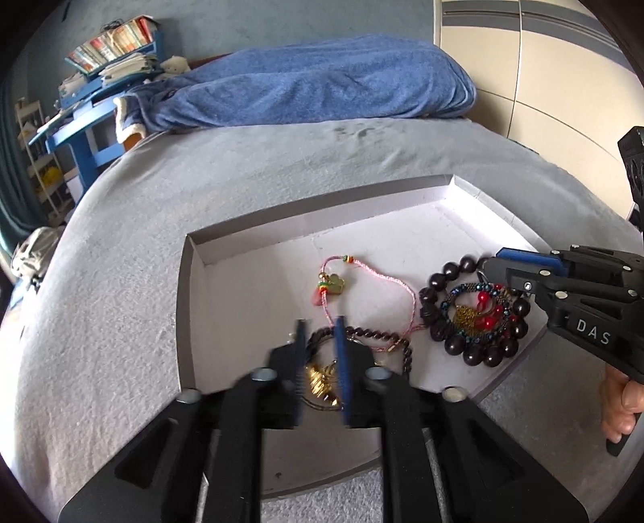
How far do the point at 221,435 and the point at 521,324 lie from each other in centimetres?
18.5

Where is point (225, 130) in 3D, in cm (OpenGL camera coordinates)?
(-29.4, 41.1, -62.9)

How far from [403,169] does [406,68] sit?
0.694 metres

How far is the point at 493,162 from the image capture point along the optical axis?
427 millimetres

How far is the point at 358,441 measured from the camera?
0.341ft

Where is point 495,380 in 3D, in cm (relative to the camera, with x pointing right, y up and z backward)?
(11.2, -7.4, -11.8)

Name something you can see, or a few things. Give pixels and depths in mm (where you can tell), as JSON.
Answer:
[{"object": "pink cord bracelet", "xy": [370, 277]}, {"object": "big dark-bead bracelet", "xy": [471, 349]}, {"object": "grey bedspread", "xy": [120, 281], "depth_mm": 188}, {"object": "blue blanket", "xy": [322, 93], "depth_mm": 678}, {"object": "shallow white tray", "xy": [249, 256], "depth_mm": 207}]

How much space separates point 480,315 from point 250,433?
164 millimetres

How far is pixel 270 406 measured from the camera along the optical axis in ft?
0.227

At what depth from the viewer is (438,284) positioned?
0.545ft

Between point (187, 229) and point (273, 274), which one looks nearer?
point (273, 274)

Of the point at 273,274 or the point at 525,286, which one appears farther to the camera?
the point at 273,274

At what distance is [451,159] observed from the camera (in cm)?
41.0

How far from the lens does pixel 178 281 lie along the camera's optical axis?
141mm

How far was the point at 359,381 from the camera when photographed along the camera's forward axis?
0.249 ft

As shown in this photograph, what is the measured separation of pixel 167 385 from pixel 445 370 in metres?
0.177

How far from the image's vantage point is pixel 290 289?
0.595 feet

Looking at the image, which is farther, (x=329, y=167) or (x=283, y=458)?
(x=329, y=167)
